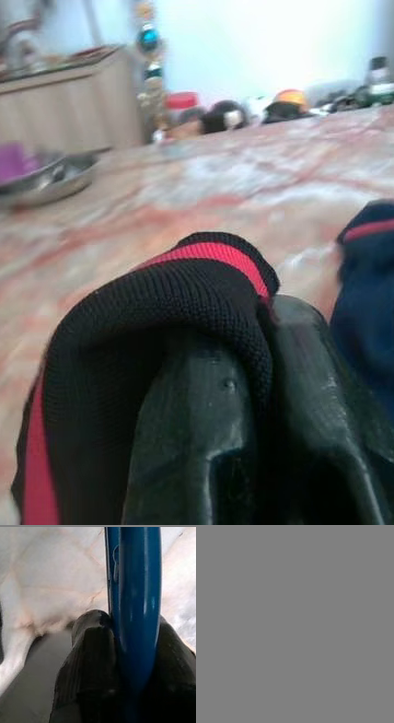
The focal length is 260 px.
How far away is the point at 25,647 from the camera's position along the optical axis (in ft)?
2.013

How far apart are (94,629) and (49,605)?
21.23 inches

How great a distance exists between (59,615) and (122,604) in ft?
1.806

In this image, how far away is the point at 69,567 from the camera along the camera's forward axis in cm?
58.9

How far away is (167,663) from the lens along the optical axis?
62mm

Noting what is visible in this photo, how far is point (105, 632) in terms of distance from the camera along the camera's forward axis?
0.235 ft

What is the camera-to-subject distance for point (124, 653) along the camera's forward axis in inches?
2.40

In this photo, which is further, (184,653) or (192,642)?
(192,642)

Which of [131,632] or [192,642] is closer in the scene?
[131,632]

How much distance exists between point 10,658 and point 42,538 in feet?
0.959

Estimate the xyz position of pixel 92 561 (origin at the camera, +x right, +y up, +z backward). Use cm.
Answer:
(-1.2, 14.4, -58.8)

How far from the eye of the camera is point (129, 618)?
0.059 metres

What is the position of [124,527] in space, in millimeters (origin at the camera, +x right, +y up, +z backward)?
(6, 23, -63)

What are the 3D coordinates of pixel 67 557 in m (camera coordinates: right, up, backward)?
(-0.070, 0.153, -0.586)

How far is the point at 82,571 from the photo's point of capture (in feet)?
1.934

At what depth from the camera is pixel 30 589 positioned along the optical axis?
59.4 cm

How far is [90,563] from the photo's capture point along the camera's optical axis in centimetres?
58.8

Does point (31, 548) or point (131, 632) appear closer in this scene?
point (131, 632)

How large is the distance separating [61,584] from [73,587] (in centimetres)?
2.9

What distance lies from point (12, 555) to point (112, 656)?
58.1cm

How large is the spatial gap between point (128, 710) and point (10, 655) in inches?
23.47
